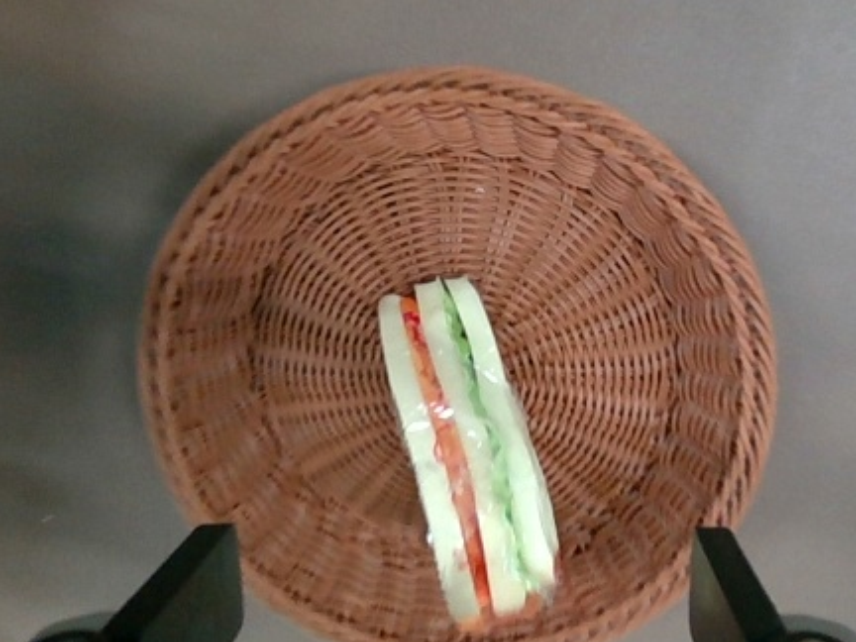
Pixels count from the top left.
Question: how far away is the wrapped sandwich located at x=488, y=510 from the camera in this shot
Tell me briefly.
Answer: About 30.4 cm from the camera.

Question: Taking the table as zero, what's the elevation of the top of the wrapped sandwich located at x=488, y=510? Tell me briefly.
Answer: It reaches 12.4 cm.

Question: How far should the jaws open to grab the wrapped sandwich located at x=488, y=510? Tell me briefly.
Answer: Something like 4.9 cm.

